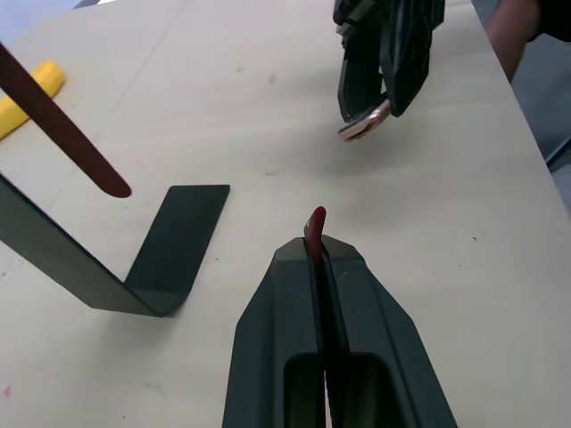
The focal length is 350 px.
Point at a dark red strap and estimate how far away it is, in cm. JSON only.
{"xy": [19, 85], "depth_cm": 13.5}
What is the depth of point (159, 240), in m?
0.262
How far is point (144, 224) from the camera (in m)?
0.283
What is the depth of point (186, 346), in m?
0.205
